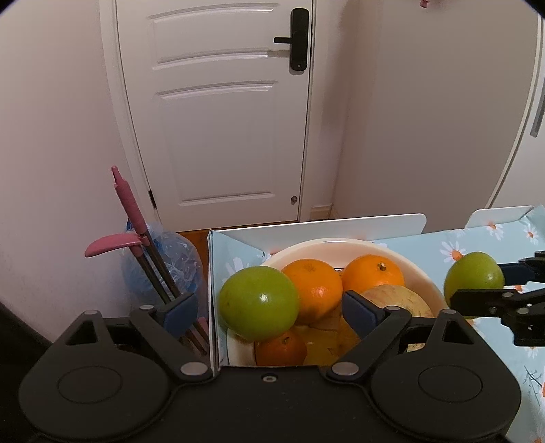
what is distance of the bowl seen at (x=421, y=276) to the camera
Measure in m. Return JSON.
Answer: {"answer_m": 0.220}
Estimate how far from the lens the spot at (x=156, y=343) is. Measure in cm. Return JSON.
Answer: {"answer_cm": 6.8}
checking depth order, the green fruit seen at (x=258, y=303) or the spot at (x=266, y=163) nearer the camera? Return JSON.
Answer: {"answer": "green fruit seen at (x=258, y=303)"}
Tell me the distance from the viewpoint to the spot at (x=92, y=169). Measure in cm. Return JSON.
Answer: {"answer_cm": 72.0}
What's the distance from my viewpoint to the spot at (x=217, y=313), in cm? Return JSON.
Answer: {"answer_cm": 18.4}
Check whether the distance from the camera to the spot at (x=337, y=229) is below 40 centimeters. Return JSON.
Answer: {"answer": true}
